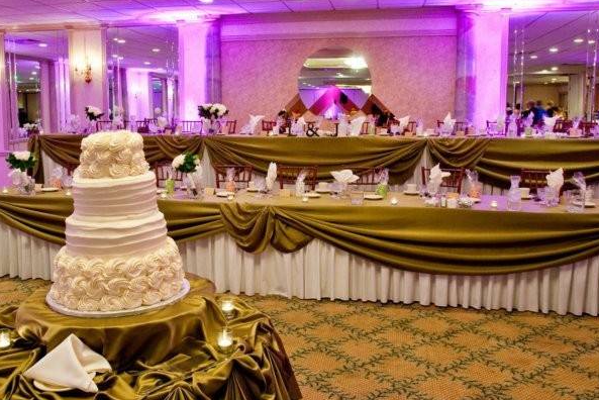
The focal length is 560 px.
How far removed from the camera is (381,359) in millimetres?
3779

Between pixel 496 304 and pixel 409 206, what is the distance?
106 cm

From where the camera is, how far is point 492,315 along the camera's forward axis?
15.3ft

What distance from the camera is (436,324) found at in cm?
441

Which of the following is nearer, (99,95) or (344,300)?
(344,300)

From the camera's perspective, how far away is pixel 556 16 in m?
9.83

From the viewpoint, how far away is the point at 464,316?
4.60 metres

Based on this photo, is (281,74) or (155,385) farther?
(281,74)

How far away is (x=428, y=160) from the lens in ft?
23.4

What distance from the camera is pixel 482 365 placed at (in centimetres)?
376

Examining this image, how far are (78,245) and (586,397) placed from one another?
9.67ft

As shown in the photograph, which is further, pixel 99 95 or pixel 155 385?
pixel 99 95

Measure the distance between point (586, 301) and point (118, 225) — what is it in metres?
3.98

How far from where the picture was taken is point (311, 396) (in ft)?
10.7

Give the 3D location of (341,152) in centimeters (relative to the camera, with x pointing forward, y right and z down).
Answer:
(712, 53, -61)

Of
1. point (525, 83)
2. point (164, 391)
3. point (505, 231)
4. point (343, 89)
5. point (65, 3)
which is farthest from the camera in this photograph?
point (525, 83)

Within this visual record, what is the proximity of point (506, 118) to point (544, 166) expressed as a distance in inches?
75.9

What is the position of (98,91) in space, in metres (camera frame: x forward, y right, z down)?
(10.28, -3.82, -2.06)

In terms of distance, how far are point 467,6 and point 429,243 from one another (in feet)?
19.7

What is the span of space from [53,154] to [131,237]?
6571 millimetres

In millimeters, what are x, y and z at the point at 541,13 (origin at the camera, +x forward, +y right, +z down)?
(9484, 3990, -3093)

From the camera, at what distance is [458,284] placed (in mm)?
4775

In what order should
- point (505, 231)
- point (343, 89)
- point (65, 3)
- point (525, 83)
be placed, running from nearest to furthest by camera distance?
point (505, 231), point (65, 3), point (343, 89), point (525, 83)
